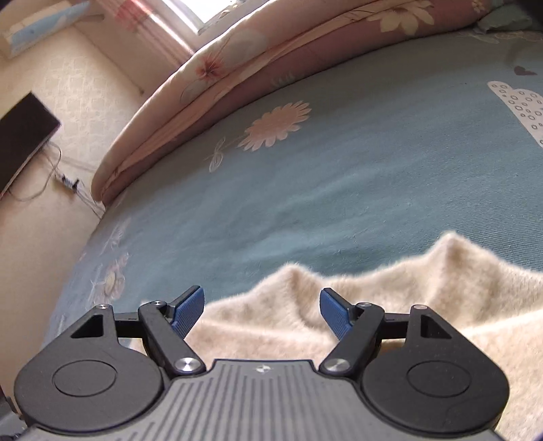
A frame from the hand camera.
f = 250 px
(1) I'd like the distance from the camera to the spot at (294, 83). Tell me briefly.
Solution: Close to 20.1 inches.
(2) In this image, which is closer: the spot at (182, 218) or the spot at (53, 301)? Tell me briefly.
Solution: Going with the spot at (182, 218).
(3) From the camera's point of view, how much farther is the spot at (64, 151) than the spot at (301, 19)? Tell me briefly.
Solution: The spot at (64, 151) is 39.1 inches farther back.
